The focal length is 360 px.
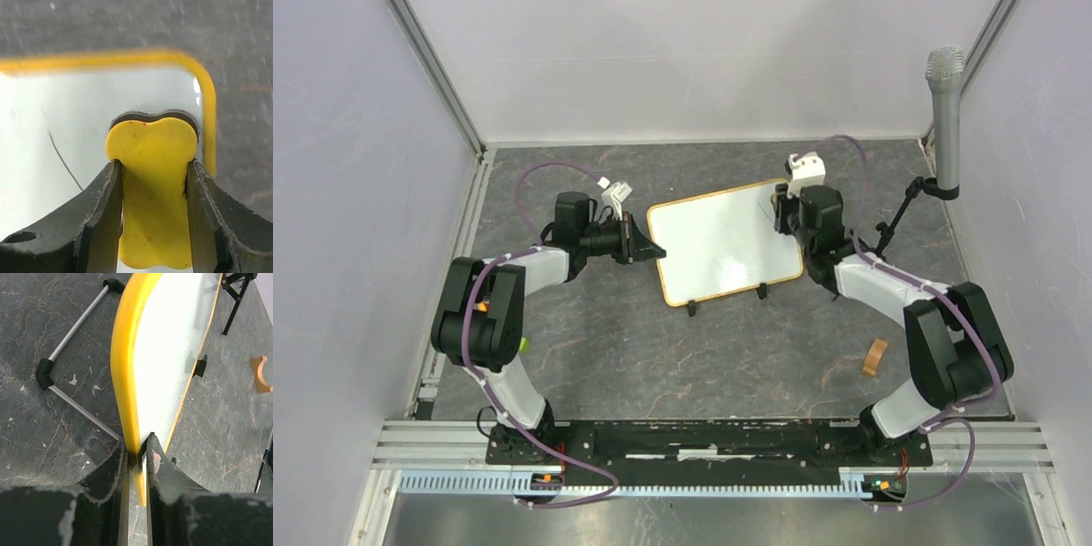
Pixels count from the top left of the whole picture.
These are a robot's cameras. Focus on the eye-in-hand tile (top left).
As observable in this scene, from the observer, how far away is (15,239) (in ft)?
0.241

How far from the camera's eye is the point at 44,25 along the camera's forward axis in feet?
1.134

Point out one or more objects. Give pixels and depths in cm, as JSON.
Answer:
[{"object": "yellow bone-shaped eraser", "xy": [151, 140], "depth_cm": 13.9}, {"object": "thin dark stroke", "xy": [61, 159], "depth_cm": 16.1}]

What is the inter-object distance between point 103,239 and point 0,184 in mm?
91

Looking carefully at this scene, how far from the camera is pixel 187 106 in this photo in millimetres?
151

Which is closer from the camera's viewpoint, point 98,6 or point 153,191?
point 153,191

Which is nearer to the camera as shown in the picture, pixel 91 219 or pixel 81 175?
pixel 91 219

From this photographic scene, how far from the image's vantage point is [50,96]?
0.499ft

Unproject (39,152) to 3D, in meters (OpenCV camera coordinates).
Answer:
(-0.042, 0.007, 0.161)

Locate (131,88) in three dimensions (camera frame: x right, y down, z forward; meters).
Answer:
(-0.002, -0.020, 0.150)

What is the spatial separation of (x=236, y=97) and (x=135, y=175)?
197 mm

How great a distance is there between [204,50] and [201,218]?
0.257 meters

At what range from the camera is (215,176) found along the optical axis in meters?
0.288

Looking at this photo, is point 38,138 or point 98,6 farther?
point 98,6

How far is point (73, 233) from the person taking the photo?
0.255 ft

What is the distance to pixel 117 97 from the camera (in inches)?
5.96

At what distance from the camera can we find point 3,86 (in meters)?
0.152
